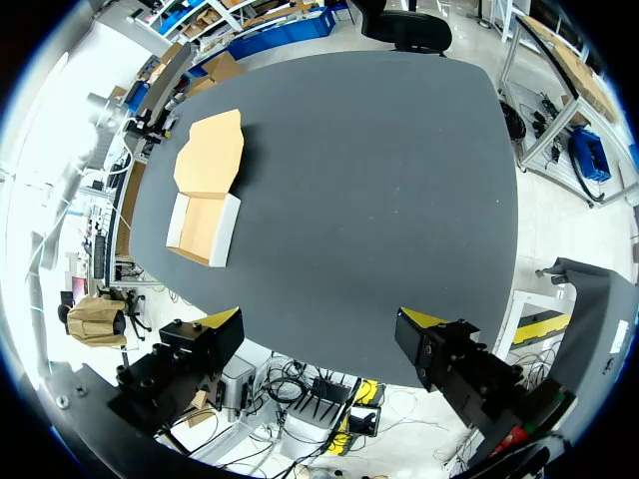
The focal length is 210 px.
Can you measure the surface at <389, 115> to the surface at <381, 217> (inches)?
Around 7.7 inches
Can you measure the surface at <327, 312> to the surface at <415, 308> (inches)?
Around 5.3 inches
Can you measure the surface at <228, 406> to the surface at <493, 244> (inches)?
Around 56.0 inches
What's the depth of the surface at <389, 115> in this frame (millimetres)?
Around 318 millimetres
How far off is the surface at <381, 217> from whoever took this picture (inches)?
Around 12.0 inches
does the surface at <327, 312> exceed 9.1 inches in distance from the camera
Yes
